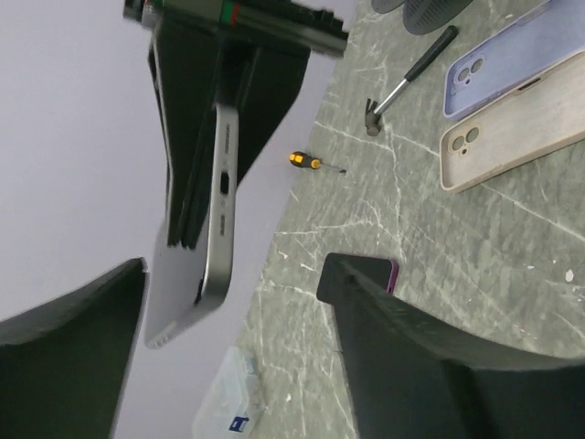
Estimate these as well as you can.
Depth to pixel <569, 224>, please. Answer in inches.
12.2 in.

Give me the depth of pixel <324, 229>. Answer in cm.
63.7 cm.

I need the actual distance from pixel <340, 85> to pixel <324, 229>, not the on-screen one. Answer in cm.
30.2 cm.

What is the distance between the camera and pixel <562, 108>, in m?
0.343 m.

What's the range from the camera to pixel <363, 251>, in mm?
525 mm.

